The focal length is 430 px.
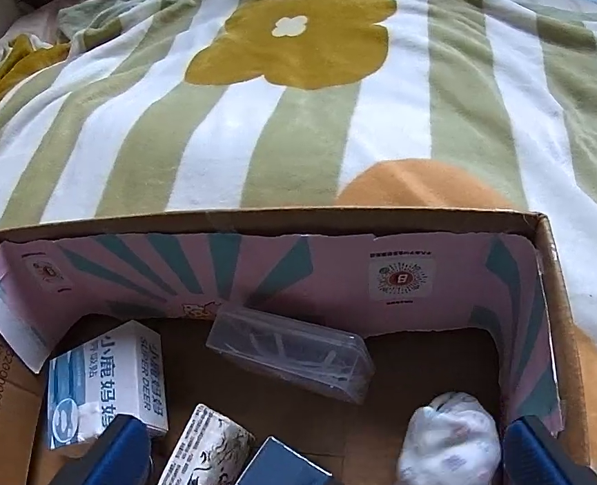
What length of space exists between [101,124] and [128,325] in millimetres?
257

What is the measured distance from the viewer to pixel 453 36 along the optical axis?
0.42 meters

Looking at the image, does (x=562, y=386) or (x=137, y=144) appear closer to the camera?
(x=562, y=386)

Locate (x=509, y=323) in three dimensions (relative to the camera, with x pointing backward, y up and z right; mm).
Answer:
(-185, -37, 102)

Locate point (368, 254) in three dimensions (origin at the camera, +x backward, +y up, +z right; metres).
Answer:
(-0.180, -0.005, 0.030)

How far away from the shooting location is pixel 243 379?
0.24 metres

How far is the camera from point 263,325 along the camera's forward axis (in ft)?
0.67

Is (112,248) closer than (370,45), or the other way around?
(112,248)

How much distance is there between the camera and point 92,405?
0.21 m

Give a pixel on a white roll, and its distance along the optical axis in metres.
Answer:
(444,482), 0.131 metres

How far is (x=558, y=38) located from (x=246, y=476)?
558 millimetres

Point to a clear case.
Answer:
(289, 354)

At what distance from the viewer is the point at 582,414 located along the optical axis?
0.337ft

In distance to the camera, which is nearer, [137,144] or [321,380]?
[321,380]

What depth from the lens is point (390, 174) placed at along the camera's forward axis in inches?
11.66

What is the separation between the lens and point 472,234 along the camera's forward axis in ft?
0.54

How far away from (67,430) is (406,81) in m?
0.40

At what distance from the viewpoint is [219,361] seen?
9.75 inches

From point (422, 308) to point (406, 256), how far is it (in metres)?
0.04
